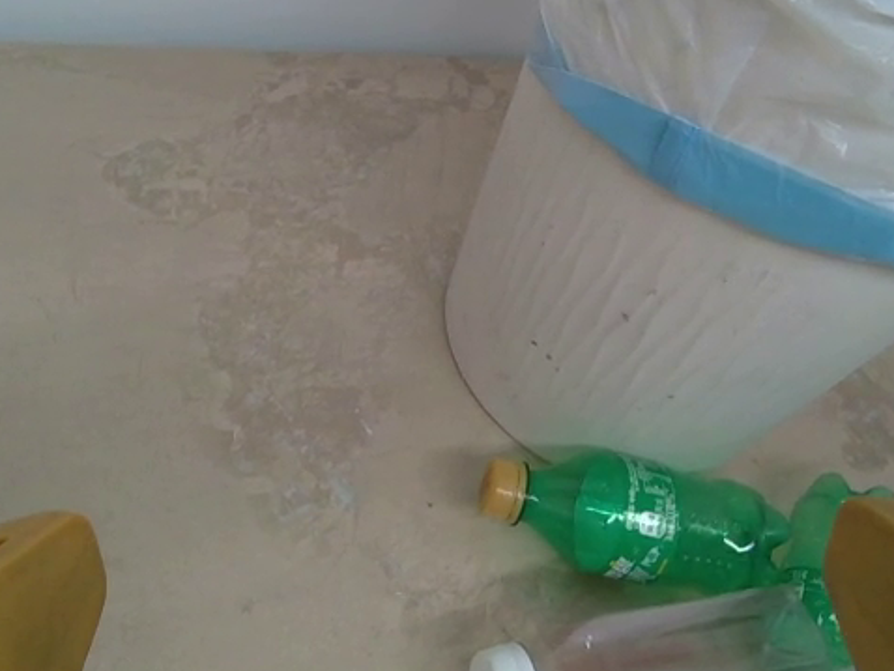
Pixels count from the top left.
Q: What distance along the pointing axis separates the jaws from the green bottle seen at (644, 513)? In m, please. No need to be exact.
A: 0.20m
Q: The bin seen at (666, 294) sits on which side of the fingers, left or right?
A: Right
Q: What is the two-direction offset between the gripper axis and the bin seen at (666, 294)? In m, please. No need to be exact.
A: Right: 0.09m, down: 0.07m
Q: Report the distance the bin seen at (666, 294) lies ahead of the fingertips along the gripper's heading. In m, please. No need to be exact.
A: 0.20m
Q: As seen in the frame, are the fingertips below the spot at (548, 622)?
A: No
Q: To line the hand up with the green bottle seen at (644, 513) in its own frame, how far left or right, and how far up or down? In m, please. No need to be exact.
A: Right: 0.09m, down: 0.19m
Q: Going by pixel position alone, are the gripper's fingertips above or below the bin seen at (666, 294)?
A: Below
